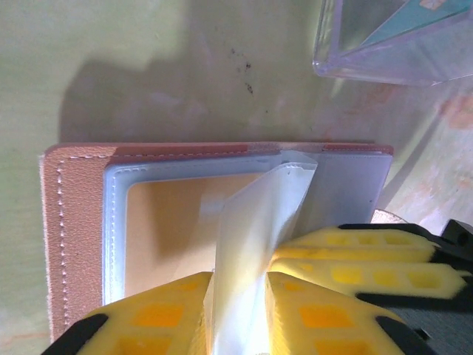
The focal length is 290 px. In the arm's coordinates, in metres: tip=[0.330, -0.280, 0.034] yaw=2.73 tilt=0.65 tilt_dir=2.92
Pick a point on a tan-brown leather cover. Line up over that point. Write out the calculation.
Tan-brown leather cover: pixel (75, 222)
Where the gripper would land: (227, 256)
Error right in the picture ≈ -0.041 m
Error up in the picture ≈ 0.022 m
Picture right, in the arm's axes = (cos(yaw), sin(yaw)) = (cos(2.73), sin(2.73)) = (-0.916, 0.400)
Picture up, in the arm's axes = (-sin(yaw), cos(yaw)) = (-0.400, -0.916)
Move = error right * picture right + error up * picture up = -0.041 * (-0.916, 0.400) + 0.022 * (-0.400, -0.916) = (0.029, -0.037) m
Goal = tip + move = (0.330, -0.280) + (0.029, -0.037) = (0.359, -0.317) m
Distance to move = sqrt(0.029^2 + (-0.037)^2) = 0.047 m
Lined up already (within 0.02 m)? 0.047 >= 0.02, so no
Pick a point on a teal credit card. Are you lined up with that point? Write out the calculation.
Teal credit card: pixel (414, 18)
Where the gripper would land: (227, 256)
Error right in the picture ≈ 0.072 m
Error up in the picture ≈ 0.076 m
Picture right, in the arm's axes = (cos(yaw), sin(yaw)) = (cos(2.73), sin(2.73)) = (-0.916, 0.400)
Picture up, in the arm's axes = (-sin(yaw), cos(yaw)) = (-0.400, -0.916)
Move = error right * picture right + error up * picture up = 0.072 * (-0.916, 0.400) + 0.076 * (-0.400, -0.916) = (-0.096, -0.041) m
Goal = tip + move = (0.330, -0.280) + (-0.096, -0.041) = (0.234, -0.321) m
Distance to move = sqrt((-0.096)^2 + (-0.041)^2) = 0.104 m
Lined up (within 0.02 m)? 0.104 >= 0.02, so no
